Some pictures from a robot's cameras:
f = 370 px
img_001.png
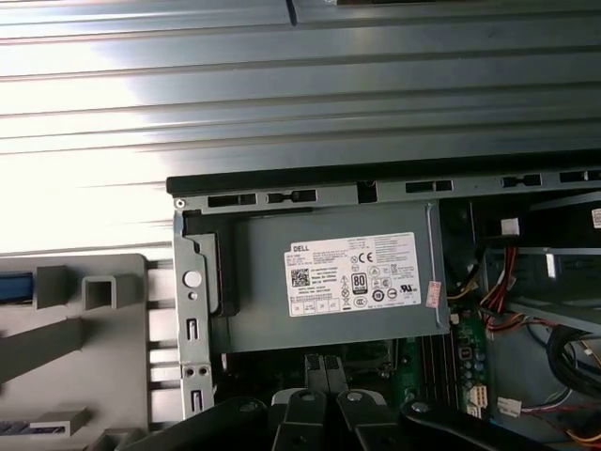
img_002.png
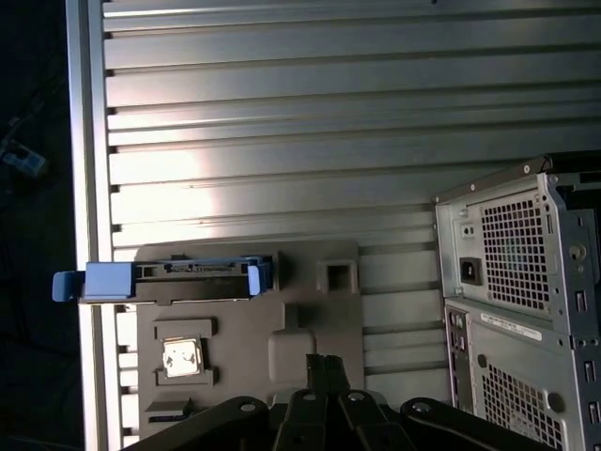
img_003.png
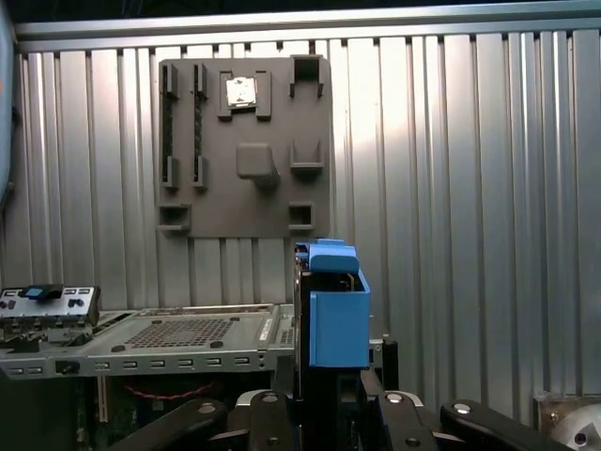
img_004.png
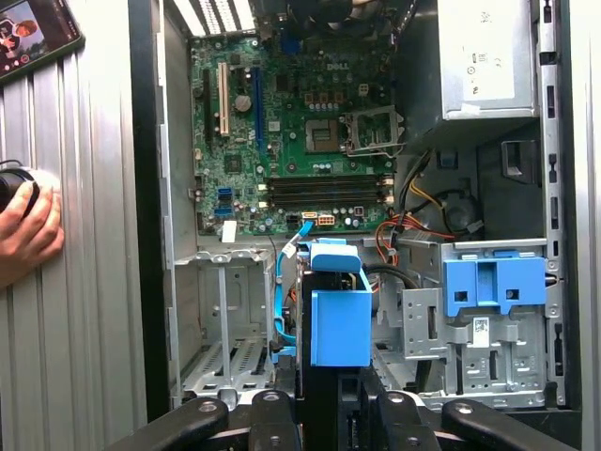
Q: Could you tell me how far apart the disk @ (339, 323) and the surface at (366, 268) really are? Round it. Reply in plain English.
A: A string stretched from the disk @ (339, 323) to the surface at (366, 268) would measure 30 cm.
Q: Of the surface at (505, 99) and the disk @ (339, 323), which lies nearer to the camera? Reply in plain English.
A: Looking at the surface at (505, 99) and the disk @ (339, 323), the camera sits closer to the disk @ (339, 323).
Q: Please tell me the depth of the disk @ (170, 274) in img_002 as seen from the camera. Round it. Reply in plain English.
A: The disk @ (170, 274) in img_002 has a depth from the camera of 21 cm.
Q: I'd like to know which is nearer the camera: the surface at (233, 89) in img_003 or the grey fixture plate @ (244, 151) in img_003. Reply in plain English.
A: Between the surface at (233, 89) in img_003 and the grey fixture plate @ (244, 151) in img_003, the one that comes first in depth is the grey fixture plate @ (244, 151) in img_003.
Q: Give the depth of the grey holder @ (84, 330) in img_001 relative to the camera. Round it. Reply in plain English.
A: Relative to the camera, the grey holder @ (84, 330) in img_001 sits at a depth of 36 cm.
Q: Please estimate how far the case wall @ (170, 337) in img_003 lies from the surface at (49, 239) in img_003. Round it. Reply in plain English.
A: Measured in 3D, the distance from the case wall @ (170, 337) in img_003 to the surface at (49, 239) in img_003 is 25 cm.
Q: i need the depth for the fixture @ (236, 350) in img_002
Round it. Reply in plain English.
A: The picture puts the fixture @ (236, 350) in img_002 at a depth of 36 cm.
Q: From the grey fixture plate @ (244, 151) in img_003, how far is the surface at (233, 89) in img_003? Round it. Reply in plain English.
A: Straight-line distance, the grey fixture plate @ (244, 151) in img_003 to the surface at (233, 89) in img_003: 16 cm.
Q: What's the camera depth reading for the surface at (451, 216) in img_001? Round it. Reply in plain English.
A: The distance between the lens and the surface at (451, 216) in img_001 is 37 cm.
